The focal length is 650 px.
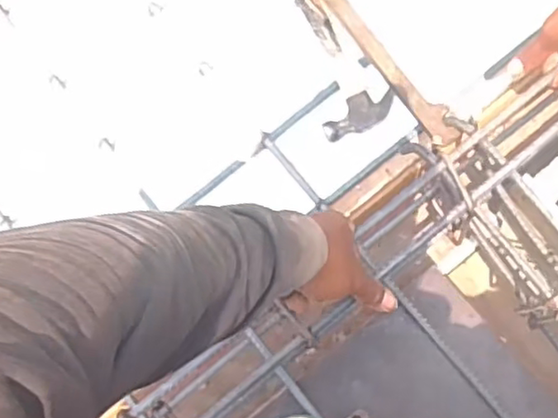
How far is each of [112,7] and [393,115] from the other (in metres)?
0.372

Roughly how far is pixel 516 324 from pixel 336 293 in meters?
0.363

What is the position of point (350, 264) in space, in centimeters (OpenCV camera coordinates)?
(6.0, 4.6, 52.7)

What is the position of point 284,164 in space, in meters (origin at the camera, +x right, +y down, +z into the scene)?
(0.010, -0.049, 0.769)

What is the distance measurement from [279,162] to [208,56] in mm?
161

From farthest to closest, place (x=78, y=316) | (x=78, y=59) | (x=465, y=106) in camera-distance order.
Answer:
(x=78, y=59), (x=465, y=106), (x=78, y=316)

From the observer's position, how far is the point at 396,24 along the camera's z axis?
77.6cm

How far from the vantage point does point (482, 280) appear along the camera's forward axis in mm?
788

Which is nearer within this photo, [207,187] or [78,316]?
[78,316]

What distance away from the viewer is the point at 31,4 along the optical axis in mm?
891

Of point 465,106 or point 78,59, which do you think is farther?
point 78,59

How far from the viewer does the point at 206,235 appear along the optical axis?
1.274 ft

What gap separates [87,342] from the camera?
27.6 centimetres

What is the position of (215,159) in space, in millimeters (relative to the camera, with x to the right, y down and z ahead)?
(-69, -56, 786)

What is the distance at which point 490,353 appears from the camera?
2.182 feet

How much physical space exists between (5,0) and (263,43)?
33.6 centimetres

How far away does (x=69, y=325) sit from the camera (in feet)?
0.889

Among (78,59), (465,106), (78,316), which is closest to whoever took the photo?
(78,316)

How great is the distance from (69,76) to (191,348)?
0.571m

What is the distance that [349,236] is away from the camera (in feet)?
1.769

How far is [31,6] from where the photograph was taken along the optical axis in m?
0.890

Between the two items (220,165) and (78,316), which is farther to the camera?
(220,165)

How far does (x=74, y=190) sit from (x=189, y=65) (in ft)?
0.652
